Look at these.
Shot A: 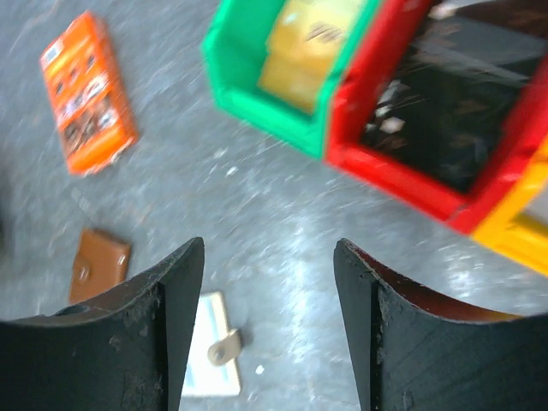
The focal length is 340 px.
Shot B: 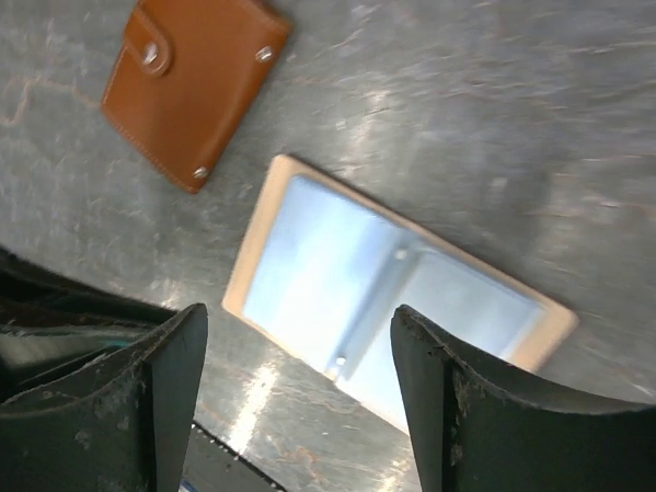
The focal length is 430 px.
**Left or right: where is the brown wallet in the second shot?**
left

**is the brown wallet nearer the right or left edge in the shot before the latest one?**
left

